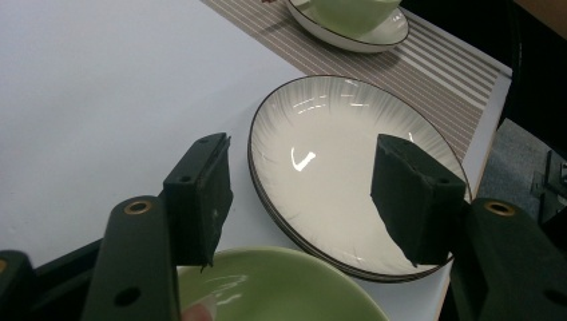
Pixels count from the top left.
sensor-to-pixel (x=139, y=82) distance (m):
0.265
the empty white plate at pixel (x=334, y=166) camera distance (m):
0.249
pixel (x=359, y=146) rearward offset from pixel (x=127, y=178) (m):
0.059
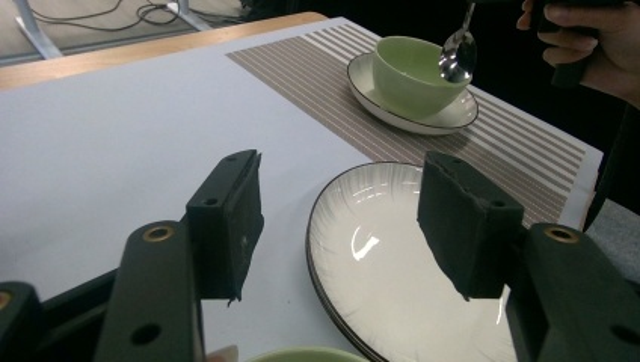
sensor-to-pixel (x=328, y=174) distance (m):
0.330
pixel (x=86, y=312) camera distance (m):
0.066
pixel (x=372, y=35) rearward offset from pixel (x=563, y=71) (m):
0.291
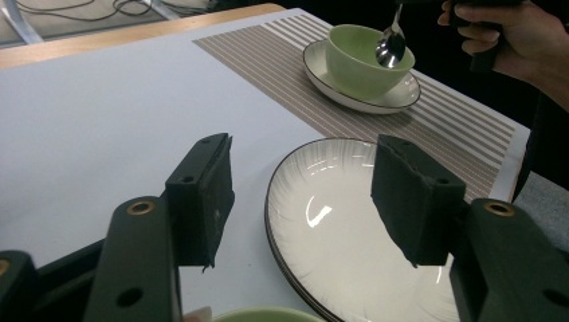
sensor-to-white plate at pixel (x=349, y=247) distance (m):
0.244
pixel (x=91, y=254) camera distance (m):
0.070
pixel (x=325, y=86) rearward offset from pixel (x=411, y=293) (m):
0.153
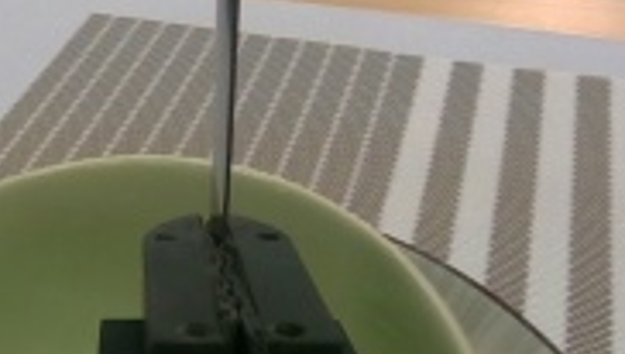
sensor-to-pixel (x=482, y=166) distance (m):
0.277
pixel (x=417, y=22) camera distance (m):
0.349
